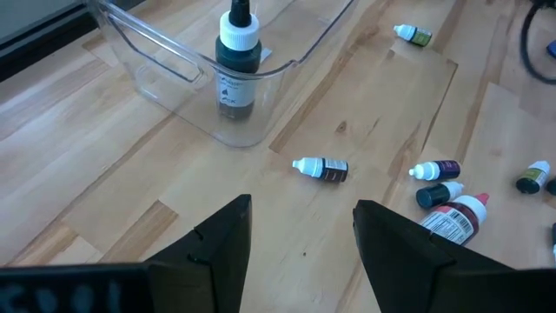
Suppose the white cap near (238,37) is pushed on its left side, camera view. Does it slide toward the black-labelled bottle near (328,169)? yes
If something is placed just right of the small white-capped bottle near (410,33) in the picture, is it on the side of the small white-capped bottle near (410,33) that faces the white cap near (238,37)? no
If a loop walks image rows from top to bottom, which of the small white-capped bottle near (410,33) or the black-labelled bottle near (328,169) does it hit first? the small white-capped bottle
